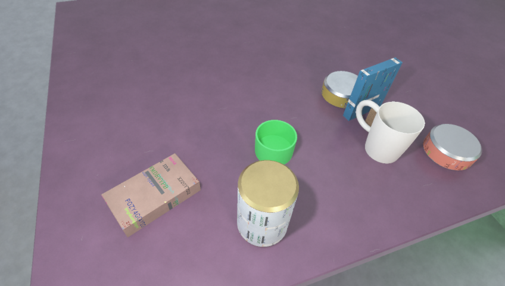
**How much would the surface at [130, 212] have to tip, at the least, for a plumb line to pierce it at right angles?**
0 deg

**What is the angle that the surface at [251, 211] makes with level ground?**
90 deg

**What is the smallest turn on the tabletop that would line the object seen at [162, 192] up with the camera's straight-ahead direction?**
46 deg

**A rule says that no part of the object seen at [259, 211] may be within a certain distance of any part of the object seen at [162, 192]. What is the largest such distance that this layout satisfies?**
2.9in

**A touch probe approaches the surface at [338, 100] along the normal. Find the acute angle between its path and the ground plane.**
0 deg

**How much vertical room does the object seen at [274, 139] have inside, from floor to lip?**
1.4in

